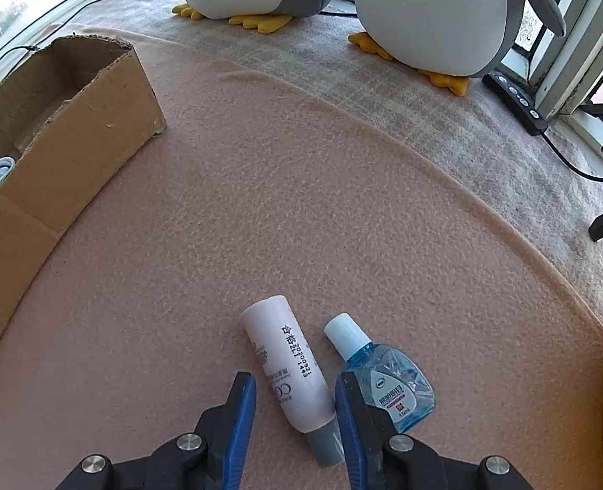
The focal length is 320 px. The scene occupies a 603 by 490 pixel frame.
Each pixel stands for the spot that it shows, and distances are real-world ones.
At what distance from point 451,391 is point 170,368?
5.07 inches

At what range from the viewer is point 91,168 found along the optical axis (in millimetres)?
153

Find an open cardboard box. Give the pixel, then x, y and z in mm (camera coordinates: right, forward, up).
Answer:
[47,197], at (-133, 132, 32)

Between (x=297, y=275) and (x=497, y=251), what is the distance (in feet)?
0.359

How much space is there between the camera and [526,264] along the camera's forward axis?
0.493ft

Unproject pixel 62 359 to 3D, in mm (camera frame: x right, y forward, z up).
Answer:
(-128, 129, -55)

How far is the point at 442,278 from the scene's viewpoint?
0.147 m

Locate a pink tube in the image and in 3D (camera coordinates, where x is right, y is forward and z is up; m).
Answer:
(288, 369), at (-0.005, 0.112, -0.046)

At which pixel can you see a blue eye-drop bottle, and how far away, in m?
(385, 380), 0.113 m

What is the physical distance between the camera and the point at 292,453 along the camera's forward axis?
114 millimetres

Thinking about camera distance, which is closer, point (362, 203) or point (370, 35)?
point (362, 203)

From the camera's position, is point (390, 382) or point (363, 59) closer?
point (390, 382)

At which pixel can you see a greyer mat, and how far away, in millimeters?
[476, 145], 190 millimeters

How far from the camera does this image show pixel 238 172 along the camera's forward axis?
0.568 ft

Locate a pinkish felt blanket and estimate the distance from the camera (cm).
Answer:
(293, 228), 15.8 cm

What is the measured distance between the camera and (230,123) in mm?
190

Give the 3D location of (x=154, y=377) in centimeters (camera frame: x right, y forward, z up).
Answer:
(-6.8, 12.7, -5.8)

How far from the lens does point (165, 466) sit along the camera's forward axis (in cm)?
5.8

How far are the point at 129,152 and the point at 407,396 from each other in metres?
0.198

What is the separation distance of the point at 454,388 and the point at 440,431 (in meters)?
0.021

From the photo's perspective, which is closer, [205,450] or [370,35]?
[205,450]

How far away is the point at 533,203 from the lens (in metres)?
0.172
